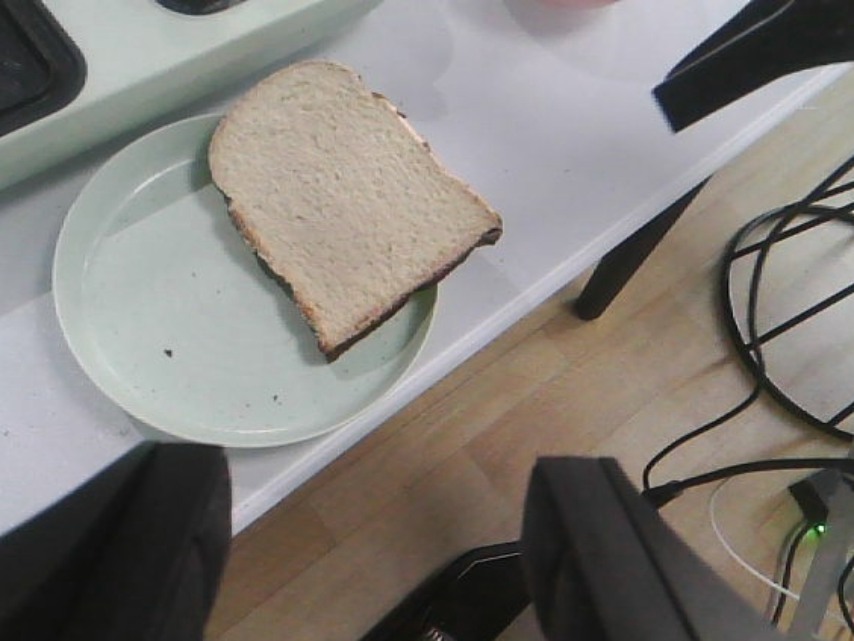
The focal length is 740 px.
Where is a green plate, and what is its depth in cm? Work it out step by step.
Pixel: (177, 325)
Edge pixels: (81, 193), (360, 412)
Apparent size = √((360 - 81)² + (412 - 193)²) = 355 px
Physical size ≈ 17.3 cm
Depth = focal length × physical size / apparent size = 740 × 17.3 / 355 = 36.1 cm
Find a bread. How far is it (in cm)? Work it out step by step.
Pixel: (339, 196)
Edge pixels: (255, 250), (416, 133)
Apparent size = √((416 - 255)² + (250 - 133)²) = 199 px
Physical size ≈ 10.2 cm
Depth = focal length × physical size / apparent size = 740 × 10.2 / 199 = 37.9 cm
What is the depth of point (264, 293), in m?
0.379
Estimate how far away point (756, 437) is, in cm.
126.0
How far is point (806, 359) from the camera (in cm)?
133.2
